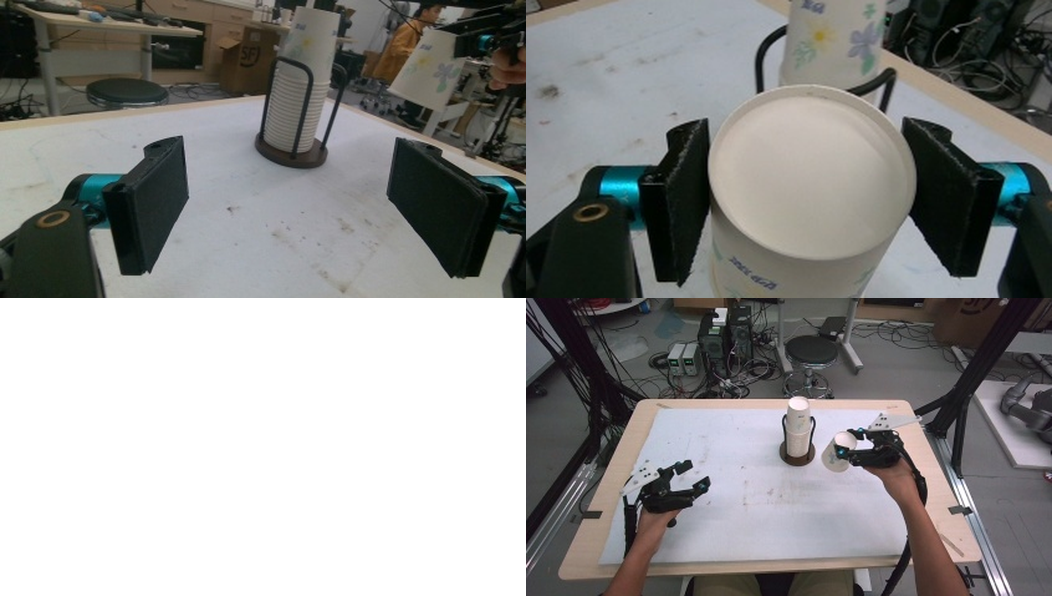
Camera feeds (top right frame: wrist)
In this image, the depth of pixel (975, 115) is roughly 40.1 cm.
The z-distance from the camera to the matt paper cup located at (802, 212) is 8.5 cm.
The segment joining the matt paper cup located at (802, 212) and pixel (1027, 182) has a length of 5.2 cm.
From where the picture was taken, pixel (1027, 182) is about 8.1 cm away.
With pixel (754, 156) set to zero depth, pixel (893, 257) sits at 17.9 cm.
Relative to pixel (667, 219), pixel (708, 279) is further back by 17.8 cm.
The segment joining pixel (754, 156) and pixel (975, 115) has a length of 38.0 cm.
